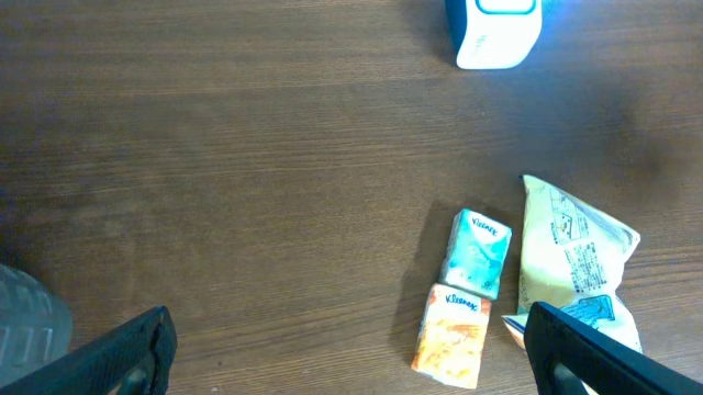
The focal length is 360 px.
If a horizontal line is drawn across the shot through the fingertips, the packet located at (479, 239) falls above it.
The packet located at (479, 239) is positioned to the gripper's right.
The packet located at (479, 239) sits 0.335 metres from the camera.
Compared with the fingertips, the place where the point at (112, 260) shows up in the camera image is higher.
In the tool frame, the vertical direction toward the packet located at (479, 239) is down.
